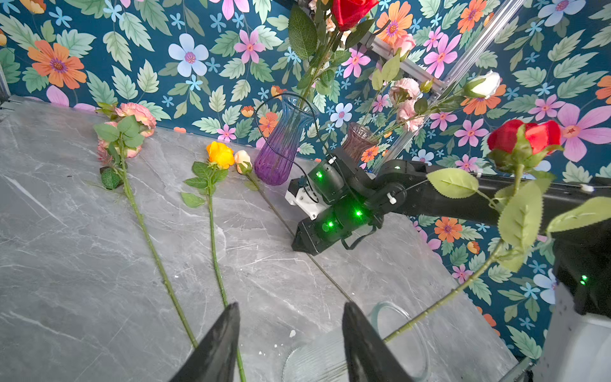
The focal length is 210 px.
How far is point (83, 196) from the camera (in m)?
0.37
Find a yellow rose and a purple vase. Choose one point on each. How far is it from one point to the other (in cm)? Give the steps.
Yellow rose: pixel (219, 153), depth ≈ 54.0 cm
Purple vase: pixel (272, 166), depth ≈ 57.8 cm
Difference in the image plane ≈ 13.2 cm
Depth difference = 57.8 - 54.0 = 3.8 cm
Distance = √(difference in the image plane² + depth difference²) = √(13.2² + 3.8²) = 13.7 cm
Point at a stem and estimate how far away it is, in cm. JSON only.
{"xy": [213, 240], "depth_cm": 41.6}
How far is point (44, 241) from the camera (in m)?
0.30
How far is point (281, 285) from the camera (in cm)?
41.5
